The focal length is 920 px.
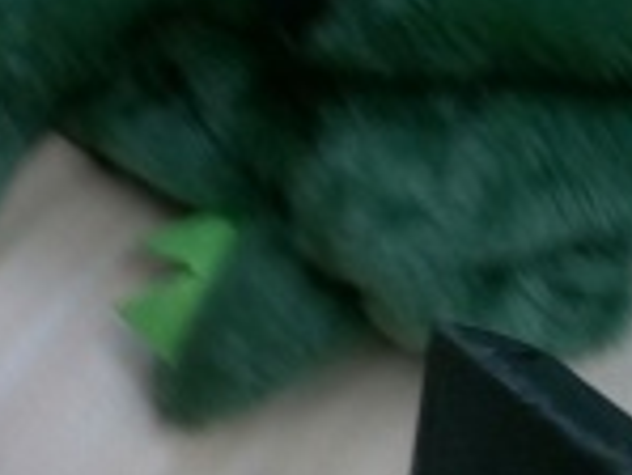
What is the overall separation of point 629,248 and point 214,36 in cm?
7.5

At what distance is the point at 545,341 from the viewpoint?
15.5 centimetres

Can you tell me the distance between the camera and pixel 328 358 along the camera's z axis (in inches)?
6.45

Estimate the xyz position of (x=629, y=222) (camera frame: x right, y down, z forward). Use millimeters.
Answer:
(47, -2, 157)

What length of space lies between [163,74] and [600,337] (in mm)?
85

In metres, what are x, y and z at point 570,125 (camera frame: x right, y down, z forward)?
(0.038, -0.017, 0.158)

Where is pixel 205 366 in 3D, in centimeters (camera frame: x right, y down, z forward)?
(-1.8, 2.1, 14.7)

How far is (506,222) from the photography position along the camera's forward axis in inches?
5.98

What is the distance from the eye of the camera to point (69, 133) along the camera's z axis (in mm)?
179

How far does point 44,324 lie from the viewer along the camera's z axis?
0.513ft

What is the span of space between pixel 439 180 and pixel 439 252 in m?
0.012

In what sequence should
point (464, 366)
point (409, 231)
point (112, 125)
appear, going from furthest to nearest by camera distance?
point (112, 125)
point (409, 231)
point (464, 366)

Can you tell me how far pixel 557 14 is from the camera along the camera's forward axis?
15.1 centimetres

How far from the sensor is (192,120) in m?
0.166

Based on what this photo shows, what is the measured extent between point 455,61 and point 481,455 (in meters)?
0.077

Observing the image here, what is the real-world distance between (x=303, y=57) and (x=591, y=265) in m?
0.055

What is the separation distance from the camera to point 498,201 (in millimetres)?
153

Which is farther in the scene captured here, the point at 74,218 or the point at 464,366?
the point at 74,218

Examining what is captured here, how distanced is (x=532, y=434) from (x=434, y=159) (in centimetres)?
7.4

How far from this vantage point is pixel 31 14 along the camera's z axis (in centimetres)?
15.2

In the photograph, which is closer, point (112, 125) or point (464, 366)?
point (464, 366)

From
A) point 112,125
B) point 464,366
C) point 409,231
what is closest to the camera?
point 464,366
